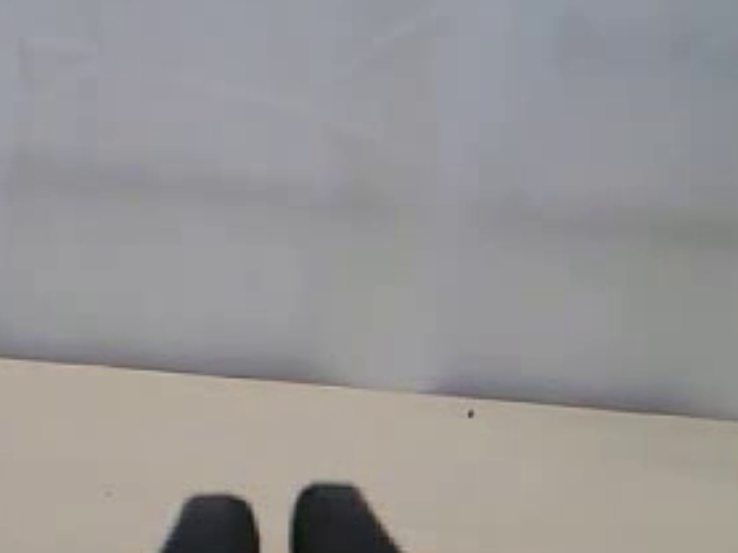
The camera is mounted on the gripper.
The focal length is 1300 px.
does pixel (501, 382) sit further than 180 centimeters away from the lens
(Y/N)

N.

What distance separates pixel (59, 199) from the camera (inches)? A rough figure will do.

Approx. 27 inches.

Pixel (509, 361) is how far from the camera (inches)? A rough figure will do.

Approx. 29 inches.

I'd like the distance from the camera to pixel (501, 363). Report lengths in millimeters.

Approx. 750 millimeters.

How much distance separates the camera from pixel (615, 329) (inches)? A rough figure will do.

Approx. 29 inches.

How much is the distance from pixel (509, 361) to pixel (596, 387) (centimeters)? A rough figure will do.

Approx. 5 centimeters.

